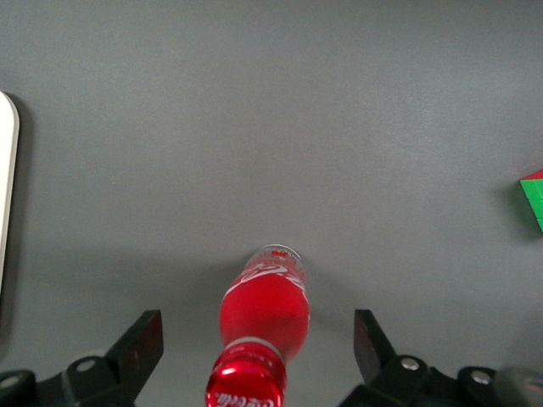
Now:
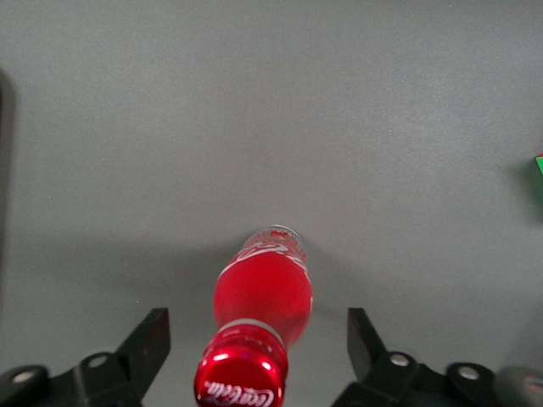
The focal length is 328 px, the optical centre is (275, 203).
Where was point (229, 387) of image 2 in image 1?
[235, 397]
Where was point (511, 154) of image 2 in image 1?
[496, 177]
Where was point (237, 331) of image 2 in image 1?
[243, 348]
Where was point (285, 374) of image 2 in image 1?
[284, 386]
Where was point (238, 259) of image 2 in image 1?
[242, 280]
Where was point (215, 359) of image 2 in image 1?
[223, 372]
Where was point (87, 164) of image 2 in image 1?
[99, 187]
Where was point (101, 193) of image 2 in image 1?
[112, 215]
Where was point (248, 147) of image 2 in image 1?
[250, 172]
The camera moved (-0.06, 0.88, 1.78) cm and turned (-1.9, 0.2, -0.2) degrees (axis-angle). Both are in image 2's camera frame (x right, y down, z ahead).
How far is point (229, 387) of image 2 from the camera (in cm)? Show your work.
Match in image 1: (235, 397)
Lens distortion: small
With the camera's turn undone = (235, 397) rotated by (1.9, -0.2, 0.2) degrees = (234, 383)
Disparity in x = 234 - 229 = 5 px, too small to triangulate
Depth ≈ 9.7 cm
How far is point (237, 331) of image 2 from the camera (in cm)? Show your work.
Match in image 1: (243, 348)
Lens distortion: small
With the camera's turn undone = (243, 348) rotated by (1.9, -0.2, 0.2) degrees = (242, 335)
Disparity in x = 242 - 237 = 5 px, too small to triangulate
Depth ≈ 10.9 cm
